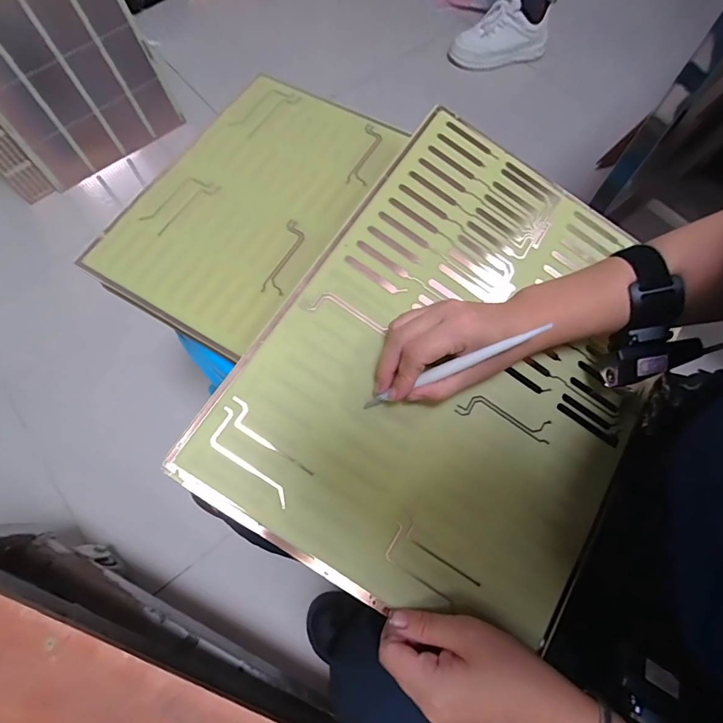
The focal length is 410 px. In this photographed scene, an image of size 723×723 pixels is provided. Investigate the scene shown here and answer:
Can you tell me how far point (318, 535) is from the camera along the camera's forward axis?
307 millimetres

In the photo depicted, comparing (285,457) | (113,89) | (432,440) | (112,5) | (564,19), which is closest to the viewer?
(285,457)

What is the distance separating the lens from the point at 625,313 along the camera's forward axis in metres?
0.329

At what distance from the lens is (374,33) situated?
141.2 cm

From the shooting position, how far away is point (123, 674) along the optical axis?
400 mm

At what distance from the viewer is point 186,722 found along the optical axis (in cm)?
40.1

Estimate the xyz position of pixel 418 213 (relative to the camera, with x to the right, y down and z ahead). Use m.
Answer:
(0.053, -0.139, 0.398)

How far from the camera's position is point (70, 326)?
996 millimetres

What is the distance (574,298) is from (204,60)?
1447mm

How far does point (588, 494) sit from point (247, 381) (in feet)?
1.027

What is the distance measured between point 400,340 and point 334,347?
64mm

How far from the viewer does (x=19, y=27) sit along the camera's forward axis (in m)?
0.859

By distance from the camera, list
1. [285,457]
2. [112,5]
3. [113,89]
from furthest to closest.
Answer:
[113,89] → [112,5] → [285,457]

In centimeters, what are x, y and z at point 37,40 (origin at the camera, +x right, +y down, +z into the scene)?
(-68.0, -67.1, 88.6)

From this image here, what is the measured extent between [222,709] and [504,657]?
31.8cm

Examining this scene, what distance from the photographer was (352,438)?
33.3cm

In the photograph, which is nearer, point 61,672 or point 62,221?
point 61,672

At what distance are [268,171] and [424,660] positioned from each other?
1.559ft

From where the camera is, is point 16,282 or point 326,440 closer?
point 326,440

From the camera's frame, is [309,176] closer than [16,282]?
Yes

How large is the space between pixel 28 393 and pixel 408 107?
4.953ft

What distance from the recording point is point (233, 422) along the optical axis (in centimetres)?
31.3

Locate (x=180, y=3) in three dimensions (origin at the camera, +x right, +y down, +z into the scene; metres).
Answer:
(-0.530, -1.046, 1.253)
